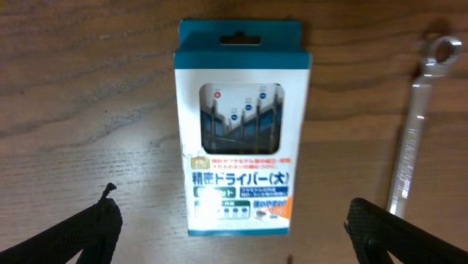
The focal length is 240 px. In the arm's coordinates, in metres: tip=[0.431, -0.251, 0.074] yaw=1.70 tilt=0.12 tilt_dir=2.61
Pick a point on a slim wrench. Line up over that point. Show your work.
Slim wrench: at (417, 125)
Where the gripper would land: (225, 155)
Offset right in the image ≈ 0.141 m
Offset up in the image ≈ 0.012 m
Image right, in the arm's axes = (cos(yaw), sin(yaw)) = (cos(1.70), sin(1.70)) = (-0.129, 0.992)
Image up, in the arm's axes = (-sin(yaw), cos(yaw)) = (-0.992, -0.129)
Move = offset right × image right + offset up × image up = 0.141 × (-0.129, 0.992) + 0.012 × (-0.992, -0.129) = (-0.030, 0.138) m
Goal = tip + move = (0.431, -0.251) + (-0.030, 0.138) = (0.401, -0.113) m
Distance to move = √((-0.030)² + 0.138²) = 0.141 m
Lined up already (within 0.02 m)? 0.141 ≥ 0.02, so no
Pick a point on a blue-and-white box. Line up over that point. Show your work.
Blue-and-white box: at (241, 125)
Where the gripper would land: (225, 155)
Offset right in the image ≈ 0.011 m
Offset up in the image ≈ 0.019 m
Image right, in the arm's axes = (cos(yaw), sin(yaw)) = (cos(1.70), sin(1.70)) = (-0.129, 0.992)
Image up, in the arm's axes = (-sin(yaw), cos(yaw)) = (-0.992, -0.129)
Move = offset right × image right + offset up × image up = 0.011 × (-0.129, 0.992) + 0.019 × (-0.992, -0.129) = (-0.020, 0.008) m
Goal = tip + move = (0.431, -0.251) + (-0.020, 0.008) = (0.411, -0.243) m
Distance to move = √((-0.020)² + 0.008²) = 0.022 m
Lined up already (within 0.02 m)? 0.022 ≥ 0.02, so no
